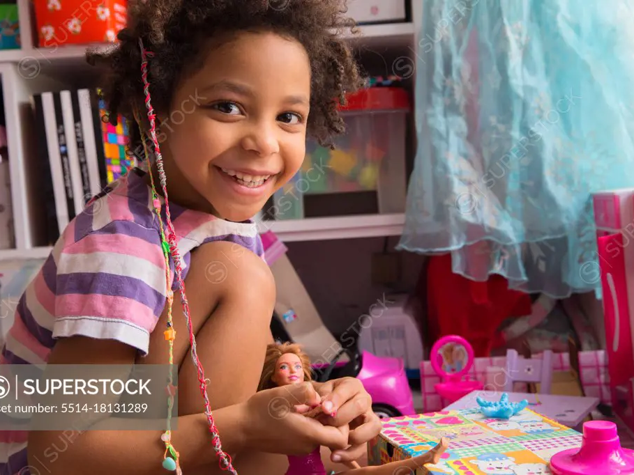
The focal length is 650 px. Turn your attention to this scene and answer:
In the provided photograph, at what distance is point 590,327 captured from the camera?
1.29m

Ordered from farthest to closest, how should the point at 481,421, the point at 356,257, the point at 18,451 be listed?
the point at 356,257 → the point at 481,421 → the point at 18,451

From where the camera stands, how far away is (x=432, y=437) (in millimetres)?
797

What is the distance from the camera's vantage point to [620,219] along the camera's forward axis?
3.29 feet

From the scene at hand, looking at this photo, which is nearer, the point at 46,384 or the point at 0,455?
the point at 46,384

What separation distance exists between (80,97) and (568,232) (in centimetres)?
96

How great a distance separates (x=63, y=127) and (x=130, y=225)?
0.81 meters

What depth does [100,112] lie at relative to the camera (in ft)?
4.24

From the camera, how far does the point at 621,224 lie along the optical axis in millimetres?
999

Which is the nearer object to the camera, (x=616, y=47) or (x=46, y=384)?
(x=46, y=384)

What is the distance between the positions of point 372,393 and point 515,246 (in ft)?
1.23

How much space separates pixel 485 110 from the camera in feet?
3.88

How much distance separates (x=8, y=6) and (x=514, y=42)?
100 cm

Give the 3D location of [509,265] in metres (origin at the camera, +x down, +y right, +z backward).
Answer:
(0.05, 0.35, -1.19)

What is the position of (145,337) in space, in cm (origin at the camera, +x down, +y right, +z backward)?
(8, -14, -54)

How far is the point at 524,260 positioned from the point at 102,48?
35.0 inches

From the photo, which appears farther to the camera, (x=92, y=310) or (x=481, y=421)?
(x=481, y=421)

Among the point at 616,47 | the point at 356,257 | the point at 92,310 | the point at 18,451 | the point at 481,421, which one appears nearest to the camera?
the point at 92,310

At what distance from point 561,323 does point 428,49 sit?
0.62 m

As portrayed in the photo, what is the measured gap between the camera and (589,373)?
3.71ft

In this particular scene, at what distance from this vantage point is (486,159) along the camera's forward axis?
46.8 inches

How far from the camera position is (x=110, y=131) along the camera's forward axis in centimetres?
131

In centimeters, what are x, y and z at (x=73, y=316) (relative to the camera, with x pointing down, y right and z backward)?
(6, -20, -53)
